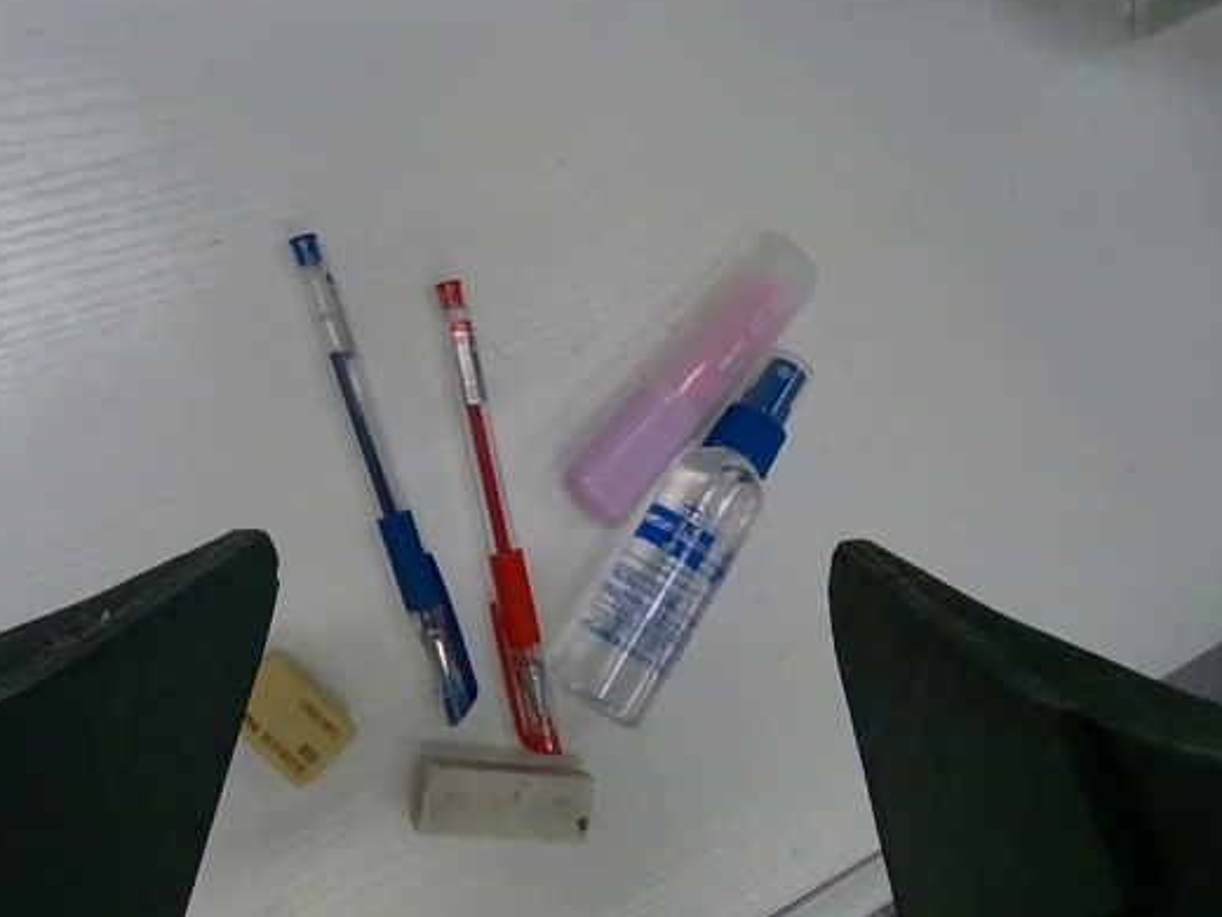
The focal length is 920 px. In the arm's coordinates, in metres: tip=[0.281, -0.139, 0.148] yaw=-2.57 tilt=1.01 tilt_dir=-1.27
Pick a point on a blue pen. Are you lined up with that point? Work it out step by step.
Blue pen: pixel (419, 581)
Spot straight below the gripper: (392, 534)
Error right in the picture ≈ 0.009 m
Error up in the picture ≈ -0.014 m
Picture right, in the arm's axes = (cos(yaw), sin(yaw)) = (cos(-2.57), sin(-2.57)) = (-0.841, -0.541)
Picture up, in the arm's axes = (-sin(yaw), cos(yaw)) = (0.541, -0.841)
Move = error right · picture right + error up · picture up = 0.009 · (-0.841, -0.541) + (-0.014) · (0.541, -0.841) = (-0.015, 0.007) m
Goal = tip + move = (0.281, -0.139) + (-0.015, 0.007) = (0.266, -0.132) m
Distance to move = √((-0.015)² + 0.007²) = 0.017 m
Lined up (within 0.02 m)? 0.017 < 0.02, so yes
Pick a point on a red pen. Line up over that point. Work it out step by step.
Red pen: pixel (513, 617)
Spot straight below the gripper: (392, 534)
Error right in the picture ≈ 0.037 m
Error up in the picture ≈ -0.025 m
Picture right, in the arm's axes = (cos(yaw), sin(yaw)) = (cos(-2.57), sin(-2.57)) = (-0.841, -0.541)
Picture up, in the arm's axes = (-sin(yaw), cos(yaw)) = (0.541, -0.841)
Move = error right · picture right + error up · picture up = 0.037 · (-0.841, -0.541) + (-0.025) · (0.541, -0.841) = (-0.045, 0.001) m
Goal = tip + move = (0.281, -0.139) + (-0.045, 0.001) = (0.236, -0.138) m
Distance to move = √((-0.045)² + 0.001²) = 0.045 m
Lined up already (within 0.02 m)? 0.045 ≥ 0.02, so no
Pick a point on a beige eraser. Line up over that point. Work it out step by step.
Beige eraser: pixel (299, 727)
Spot straight below the gripper: (392, 534)
Error right in the picture ≈ -0.024 m
Error up in the picture ≈ -0.052 m
Picture right, in the arm's axes = (cos(yaw), sin(yaw)) = (cos(-2.57), sin(-2.57)) = (-0.841, -0.541)
Picture up, in the arm's axes = (-sin(yaw), cos(yaw)) = (0.541, -0.841)
Move = error right · picture right + error up · picture up = -0.024 · (-0.841, -0.541) + (-0.052) · (0.541, -0.841) = (-0.008, 0.057) m
Goal = tip + move = (0.281, -0.139) + (-0.008, 0.057) = (0.273, -0.082) m
Distance to move = √((-0.008)² + 0.057²) = 0.058 m
Lined up already (within 0.02 m)? 0.058 ≥ 0.02, so no
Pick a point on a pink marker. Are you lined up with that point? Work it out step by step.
Pink marker: pixel (708, 358)
Spot straight below the gripper: (392, 534)
Error right in the picture ≈ 0.099 m
Error up in the picture ≈ 0.056 m
Picture right, in the arm's axes = (cos(yaw), sin(yaw)) = (cos(-2.57), sin(-2.57)) = (-0.841, -0.541)
Picture up, in the arm's axes = (-sin(yaw), cos(yaw)) = (0.541, -0.841)
Move = error right · picture right + error up · picture up = 0.099 · (-0.841, -0.541) + 0.056 · (0.541, -0.841) = (-0.053, -0.101) m
Goal = tip + move = (0.281, -0.139) + (-0.053, -0.101) = (0.228, -0.240) m
Distance to move = √((-0.053)² + (-0.101)²) = 0.114 m
Lined up (within 0.02 m)? 0.114 ≥ 0.02, so no
